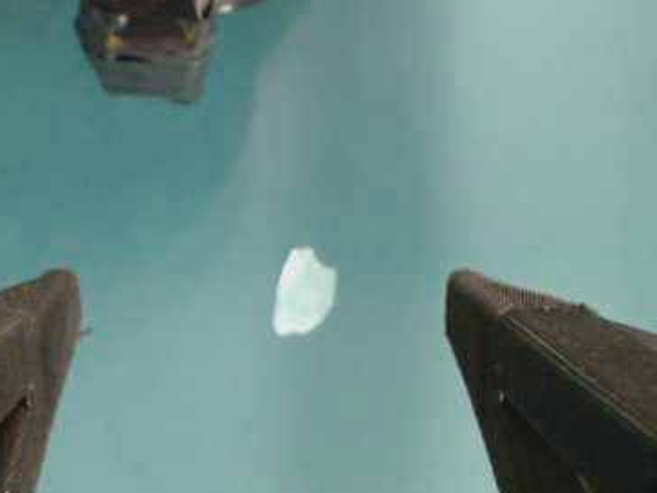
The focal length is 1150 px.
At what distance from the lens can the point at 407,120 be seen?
0.820 ft

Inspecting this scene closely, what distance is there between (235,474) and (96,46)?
0.322 ft

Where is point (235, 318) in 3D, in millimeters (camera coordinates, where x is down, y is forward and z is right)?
(15, 243, -20)

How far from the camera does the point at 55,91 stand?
0.245 metres

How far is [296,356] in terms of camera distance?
243 mm

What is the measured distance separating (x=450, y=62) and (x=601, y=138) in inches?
1.46

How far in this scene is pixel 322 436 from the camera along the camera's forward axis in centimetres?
24.1

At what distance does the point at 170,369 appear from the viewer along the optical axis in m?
0.241

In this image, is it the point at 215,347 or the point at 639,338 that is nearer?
the point at 639,338

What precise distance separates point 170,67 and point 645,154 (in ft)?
0.376

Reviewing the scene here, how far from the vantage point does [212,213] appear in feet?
0.803

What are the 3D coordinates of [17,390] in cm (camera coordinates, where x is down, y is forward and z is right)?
(1.7, 13.3, -3.6)

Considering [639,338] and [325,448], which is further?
[325,448]

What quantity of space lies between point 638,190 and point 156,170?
10.4cm

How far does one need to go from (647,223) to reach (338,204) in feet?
0.220

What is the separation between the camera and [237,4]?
0.243 meters

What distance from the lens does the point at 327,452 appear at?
9.49 inches

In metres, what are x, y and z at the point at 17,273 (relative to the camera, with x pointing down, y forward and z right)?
(0.006, 0.240, -0.066)

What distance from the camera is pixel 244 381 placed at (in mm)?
241

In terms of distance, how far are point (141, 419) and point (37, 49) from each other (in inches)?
3.25
